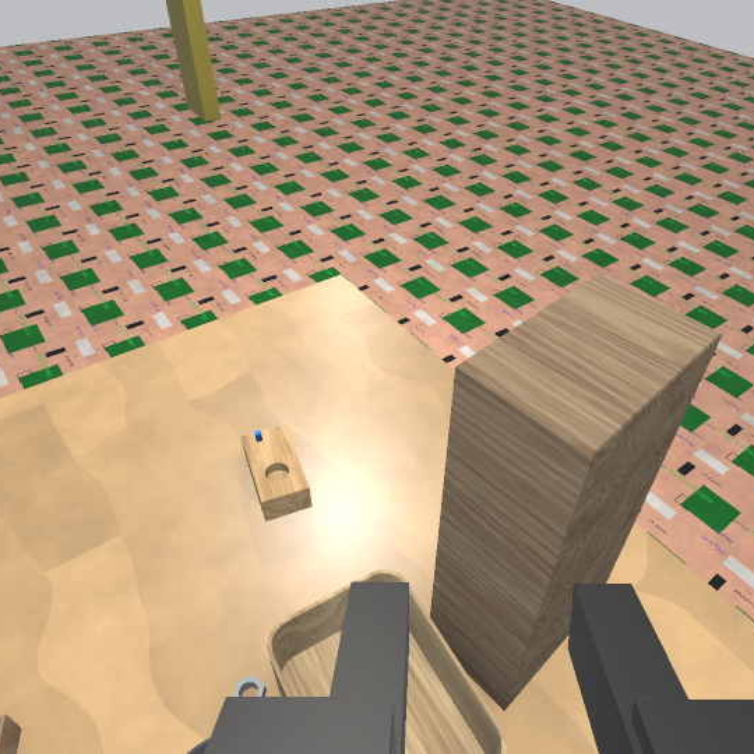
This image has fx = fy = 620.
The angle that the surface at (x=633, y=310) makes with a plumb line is 90 degrees.
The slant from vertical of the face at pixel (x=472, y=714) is 0 degrees.
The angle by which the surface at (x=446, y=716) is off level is 0 degrees.
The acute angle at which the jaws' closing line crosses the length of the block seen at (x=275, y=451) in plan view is 65 degrees.
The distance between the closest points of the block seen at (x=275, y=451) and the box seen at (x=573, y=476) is 13cm.
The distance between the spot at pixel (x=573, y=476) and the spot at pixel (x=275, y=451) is 30cm.
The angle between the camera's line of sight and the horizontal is 42 degrees.
